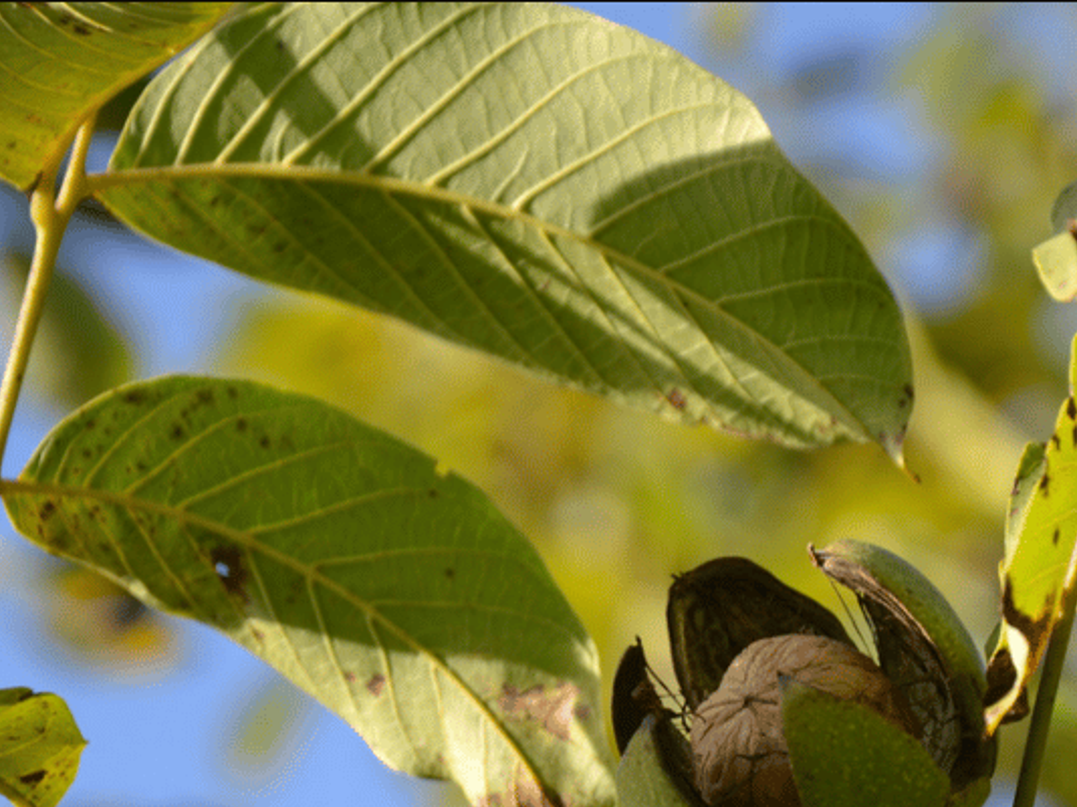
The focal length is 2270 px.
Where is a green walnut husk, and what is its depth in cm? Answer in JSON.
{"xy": [803, 727], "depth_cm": 28.9}
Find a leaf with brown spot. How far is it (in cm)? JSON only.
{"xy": [343, 586], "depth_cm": 31.4}
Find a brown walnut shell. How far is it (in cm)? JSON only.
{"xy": [759, 735], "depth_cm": 29.7}
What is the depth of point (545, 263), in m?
0.303
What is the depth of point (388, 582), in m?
0.314
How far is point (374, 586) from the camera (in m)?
0.314
